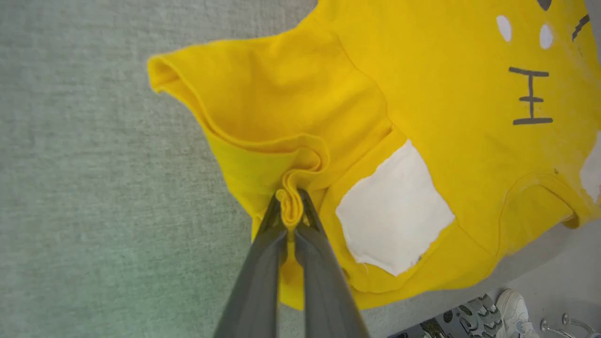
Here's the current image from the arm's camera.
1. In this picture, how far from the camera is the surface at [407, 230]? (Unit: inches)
4.9 inches
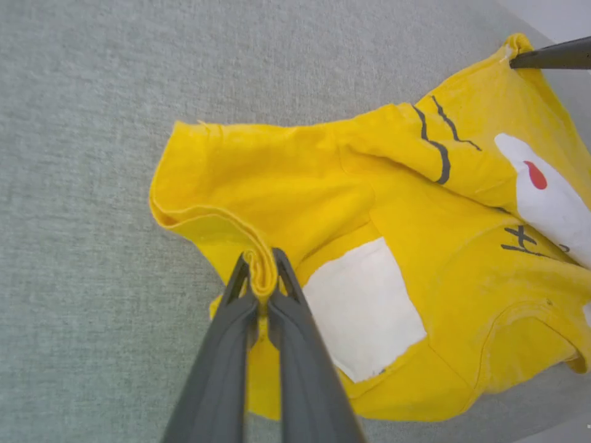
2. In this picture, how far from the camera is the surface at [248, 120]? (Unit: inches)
5.8 inches
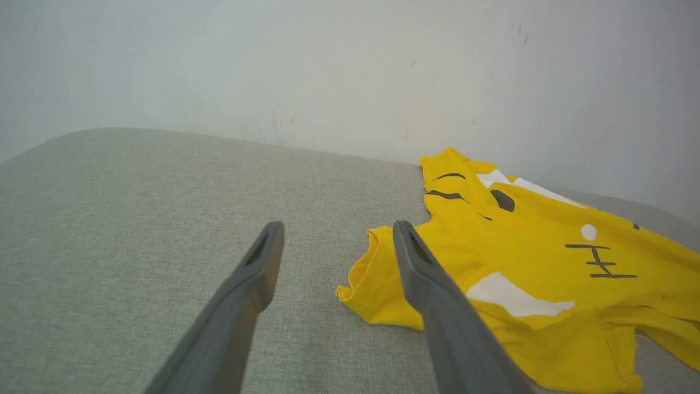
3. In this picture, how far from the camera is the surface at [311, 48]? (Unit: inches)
17.5 inches
